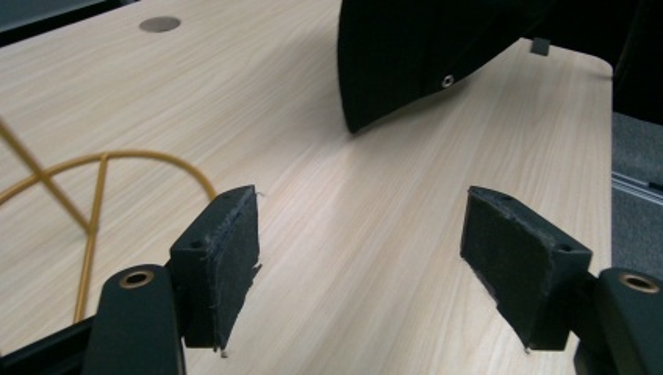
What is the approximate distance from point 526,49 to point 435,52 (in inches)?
10.08

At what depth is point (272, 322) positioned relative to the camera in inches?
7.55

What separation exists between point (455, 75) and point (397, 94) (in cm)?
6.4

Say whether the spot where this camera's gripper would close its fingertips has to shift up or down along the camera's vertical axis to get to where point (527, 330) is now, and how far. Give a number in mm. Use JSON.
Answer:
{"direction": "down", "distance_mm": 24}

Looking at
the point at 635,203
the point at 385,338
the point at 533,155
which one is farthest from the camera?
the point at 635,203

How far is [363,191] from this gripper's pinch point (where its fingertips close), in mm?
148

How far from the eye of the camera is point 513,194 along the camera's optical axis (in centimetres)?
26.6

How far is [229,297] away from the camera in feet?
0.26

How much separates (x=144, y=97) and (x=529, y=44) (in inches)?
18.52

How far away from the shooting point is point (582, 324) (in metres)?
0.07

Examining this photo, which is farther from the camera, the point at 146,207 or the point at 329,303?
the point at 146,207

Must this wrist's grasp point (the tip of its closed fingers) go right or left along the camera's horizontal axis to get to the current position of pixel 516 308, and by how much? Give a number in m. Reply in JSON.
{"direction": "right", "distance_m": 0.034}

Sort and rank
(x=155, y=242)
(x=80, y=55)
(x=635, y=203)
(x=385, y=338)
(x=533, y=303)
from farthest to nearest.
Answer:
(x=635, y=203) → (x=80, y=55) → (x=155, y=242) → (x=385, y=338) → (x=533, y=303)

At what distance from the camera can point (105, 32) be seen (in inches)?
16.27

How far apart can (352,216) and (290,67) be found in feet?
0.69

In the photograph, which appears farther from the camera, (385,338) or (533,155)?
(533,155)

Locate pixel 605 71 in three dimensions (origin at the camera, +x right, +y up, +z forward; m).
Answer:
(0.335, 0.143, 0.411)

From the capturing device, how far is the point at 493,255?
8.9 centimetres

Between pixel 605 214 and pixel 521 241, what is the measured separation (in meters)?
0.24

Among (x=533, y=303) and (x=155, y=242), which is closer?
(x=533, y=303)

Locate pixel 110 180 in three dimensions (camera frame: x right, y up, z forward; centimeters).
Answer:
(-16.8, 0.6, 25.6)

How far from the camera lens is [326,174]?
0.27 m

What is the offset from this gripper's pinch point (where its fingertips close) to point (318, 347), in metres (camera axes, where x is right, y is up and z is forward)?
(-0.017, -0.080, 0.070)

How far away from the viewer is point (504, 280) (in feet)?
0.28

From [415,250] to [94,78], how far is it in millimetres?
355

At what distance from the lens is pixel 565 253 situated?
0.07 metres

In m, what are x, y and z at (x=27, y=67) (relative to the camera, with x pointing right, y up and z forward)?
(-0.316, 0.124, 0.350)
